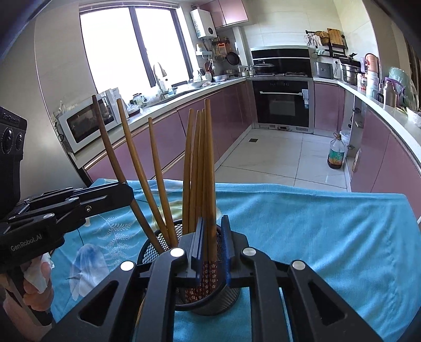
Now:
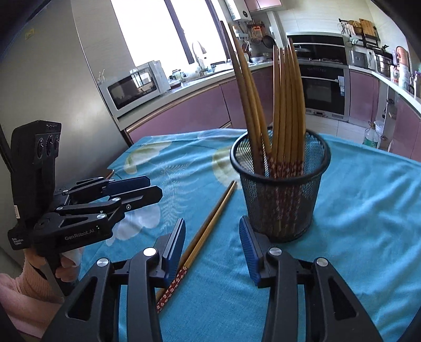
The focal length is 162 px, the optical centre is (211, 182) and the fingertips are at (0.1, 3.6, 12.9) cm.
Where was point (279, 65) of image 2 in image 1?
[191, 137]
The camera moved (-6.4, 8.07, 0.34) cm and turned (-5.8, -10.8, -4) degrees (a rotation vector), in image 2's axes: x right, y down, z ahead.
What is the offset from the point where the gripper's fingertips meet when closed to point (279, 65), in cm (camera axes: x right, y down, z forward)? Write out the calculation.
Match in image 1: (191, 137)
Lens distortion: too large to triangulate
Estimated depth ≈ 13.1 cm
Right of the camera ≈ 7.4 cm
Down from the camera ≈ -12.7 cm
From the fingertips = (right, down, depth) − fingertips = (7.4, -12.7, 13.1) − (0.1, 3.6, 12.9) = (7.3, -16.3, 0.2) cm
Between the fingers? no
